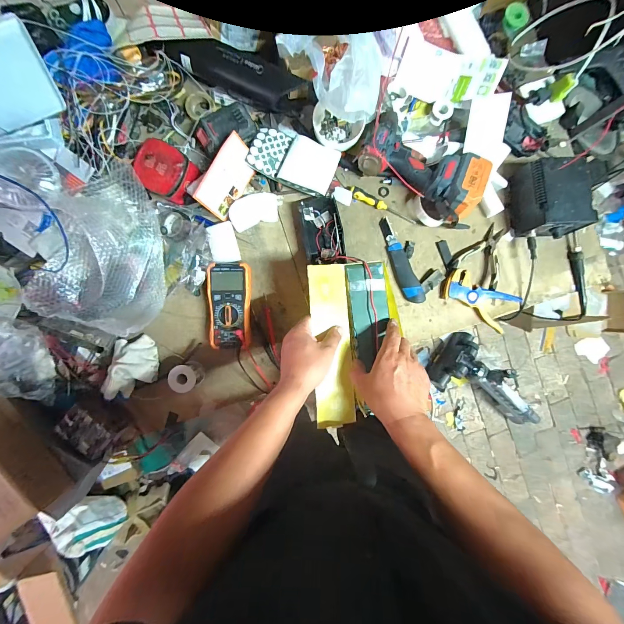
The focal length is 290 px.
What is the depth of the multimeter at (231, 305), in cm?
60.0
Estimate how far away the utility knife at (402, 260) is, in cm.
63.2
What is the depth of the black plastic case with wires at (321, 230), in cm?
61.7
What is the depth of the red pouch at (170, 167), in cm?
57.6
